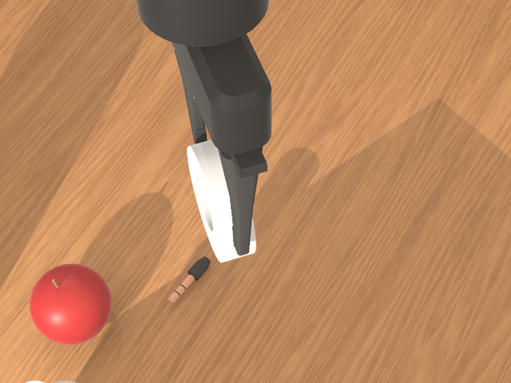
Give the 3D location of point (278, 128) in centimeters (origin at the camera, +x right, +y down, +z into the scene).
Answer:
(2.2, -6.1, 83.7)

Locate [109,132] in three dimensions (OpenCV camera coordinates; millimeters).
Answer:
(-148, -60, 873)

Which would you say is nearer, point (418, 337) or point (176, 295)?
point (418, 337)

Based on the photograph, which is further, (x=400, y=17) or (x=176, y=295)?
(x=400, y=17)

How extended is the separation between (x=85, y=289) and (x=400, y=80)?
1.205 ft

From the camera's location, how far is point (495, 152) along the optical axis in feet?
2.549

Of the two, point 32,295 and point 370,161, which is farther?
point 370,161

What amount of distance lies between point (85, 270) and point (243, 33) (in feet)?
1.343

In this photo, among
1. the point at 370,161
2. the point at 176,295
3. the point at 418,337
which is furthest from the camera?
the point at 370,161

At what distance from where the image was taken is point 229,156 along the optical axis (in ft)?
1.231

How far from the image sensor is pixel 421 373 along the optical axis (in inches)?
26.49

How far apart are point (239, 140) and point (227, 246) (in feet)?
0.389

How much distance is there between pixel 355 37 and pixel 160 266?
317mm

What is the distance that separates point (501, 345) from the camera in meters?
0.675

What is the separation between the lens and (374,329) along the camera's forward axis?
70.1 cm

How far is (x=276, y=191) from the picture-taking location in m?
0.795

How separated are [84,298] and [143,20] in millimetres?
385

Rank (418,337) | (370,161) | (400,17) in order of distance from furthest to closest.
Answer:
(400,17)
(370,161)
(418,337)

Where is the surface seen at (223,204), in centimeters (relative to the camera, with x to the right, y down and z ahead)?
(-1.7, 0.7, 45.2)

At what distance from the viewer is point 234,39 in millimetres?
355

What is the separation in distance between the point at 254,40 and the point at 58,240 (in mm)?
294

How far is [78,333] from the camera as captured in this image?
2.310ft

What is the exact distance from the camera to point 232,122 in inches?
13.65
